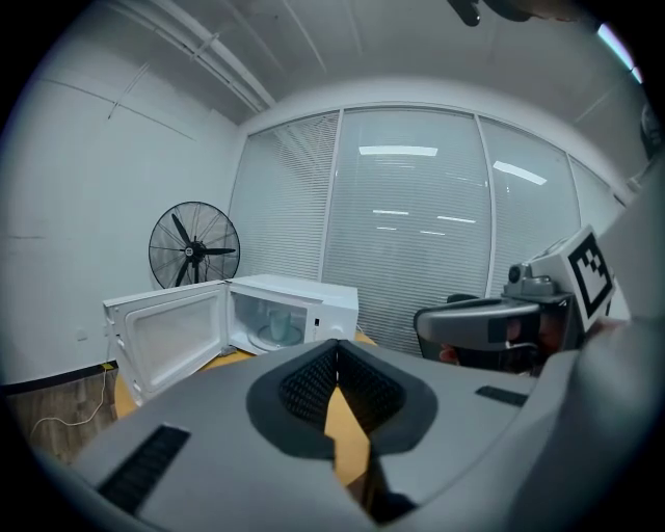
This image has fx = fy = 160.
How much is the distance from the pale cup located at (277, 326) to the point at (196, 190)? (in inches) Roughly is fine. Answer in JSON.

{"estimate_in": 62}

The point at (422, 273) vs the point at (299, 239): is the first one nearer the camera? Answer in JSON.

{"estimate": true}

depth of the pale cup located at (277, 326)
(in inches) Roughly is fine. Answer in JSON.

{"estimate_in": 20}

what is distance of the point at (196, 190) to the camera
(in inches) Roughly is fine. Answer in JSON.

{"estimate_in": 44}

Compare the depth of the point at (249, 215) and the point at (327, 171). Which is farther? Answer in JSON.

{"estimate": "point at (249, 215)"}

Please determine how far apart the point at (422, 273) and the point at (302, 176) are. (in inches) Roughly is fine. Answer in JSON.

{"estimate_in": 43}

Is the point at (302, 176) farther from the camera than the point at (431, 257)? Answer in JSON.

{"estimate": true}

